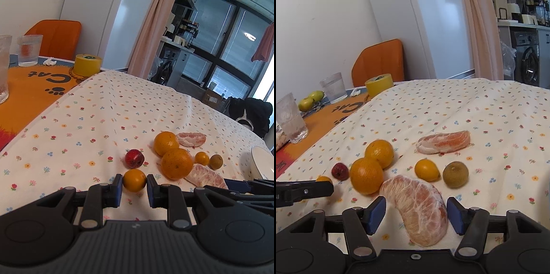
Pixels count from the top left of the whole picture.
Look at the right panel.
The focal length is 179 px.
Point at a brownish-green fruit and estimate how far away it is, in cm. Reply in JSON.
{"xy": [456, 174], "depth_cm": 17.2}
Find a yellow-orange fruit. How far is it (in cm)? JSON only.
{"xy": [427, 170], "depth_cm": 19.0}
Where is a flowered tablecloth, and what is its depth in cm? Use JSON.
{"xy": [458, 107], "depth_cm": 31.5}
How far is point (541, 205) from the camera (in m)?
0.136
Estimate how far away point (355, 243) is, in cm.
6.1
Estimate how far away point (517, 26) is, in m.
1.013
